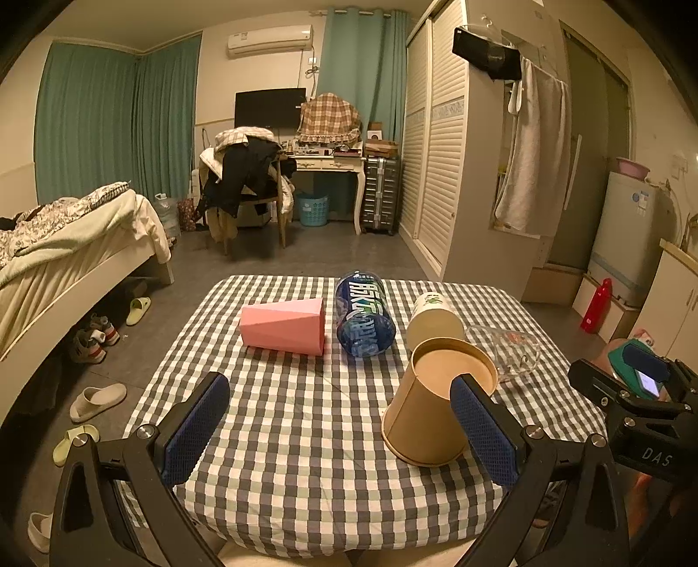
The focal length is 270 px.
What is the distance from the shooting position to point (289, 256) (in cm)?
188.8

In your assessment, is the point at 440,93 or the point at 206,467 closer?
the point at 206,467

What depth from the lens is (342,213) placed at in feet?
8.54

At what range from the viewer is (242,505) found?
0.491ft

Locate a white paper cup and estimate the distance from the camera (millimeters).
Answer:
(434, 316), 289 millimeters

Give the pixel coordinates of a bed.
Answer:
(66,262)

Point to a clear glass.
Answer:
[506, 351]

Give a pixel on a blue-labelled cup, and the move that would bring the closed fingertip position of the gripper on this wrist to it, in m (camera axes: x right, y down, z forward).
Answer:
(364, 321), offset (0.027, -0.011, 0.152)

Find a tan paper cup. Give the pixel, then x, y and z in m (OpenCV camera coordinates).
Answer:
(432, 406), at (0.063, 0.073, 0.165)

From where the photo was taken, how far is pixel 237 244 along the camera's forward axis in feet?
6.77

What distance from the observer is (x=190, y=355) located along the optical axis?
28.6 cm

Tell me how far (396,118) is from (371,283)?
2.56m

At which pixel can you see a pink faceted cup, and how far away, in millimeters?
(286, 327), 285 millimeters

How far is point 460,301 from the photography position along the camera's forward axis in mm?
436

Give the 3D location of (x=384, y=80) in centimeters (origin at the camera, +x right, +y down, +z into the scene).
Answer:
(44.8, -212.7, 196.0)

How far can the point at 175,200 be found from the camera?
222.2cm

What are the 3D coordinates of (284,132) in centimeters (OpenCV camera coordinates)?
(-54.0, -162.8, 224.3)

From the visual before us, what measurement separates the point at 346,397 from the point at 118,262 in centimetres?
128.7

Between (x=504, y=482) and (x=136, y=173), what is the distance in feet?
12.64

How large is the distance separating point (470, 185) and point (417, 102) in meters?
1.23

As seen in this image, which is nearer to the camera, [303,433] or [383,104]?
[303,433]

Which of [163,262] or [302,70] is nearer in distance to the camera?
[163,262]

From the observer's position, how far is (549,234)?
1175mm
